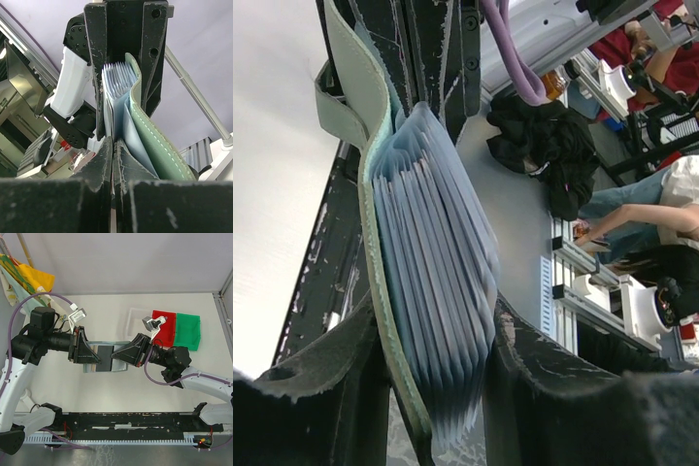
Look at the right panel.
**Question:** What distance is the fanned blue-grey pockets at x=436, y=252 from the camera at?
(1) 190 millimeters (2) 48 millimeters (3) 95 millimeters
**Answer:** 3

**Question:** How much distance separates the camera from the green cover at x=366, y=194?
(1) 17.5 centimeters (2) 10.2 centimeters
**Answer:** 2

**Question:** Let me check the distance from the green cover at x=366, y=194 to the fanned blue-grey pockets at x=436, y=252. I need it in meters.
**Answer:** 0.024 meters

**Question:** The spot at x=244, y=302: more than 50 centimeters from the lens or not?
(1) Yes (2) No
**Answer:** 2

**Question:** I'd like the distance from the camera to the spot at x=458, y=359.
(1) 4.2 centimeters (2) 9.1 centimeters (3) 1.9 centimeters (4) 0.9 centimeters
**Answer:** 2

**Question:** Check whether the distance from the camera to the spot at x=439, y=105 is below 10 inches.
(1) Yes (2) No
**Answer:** 1

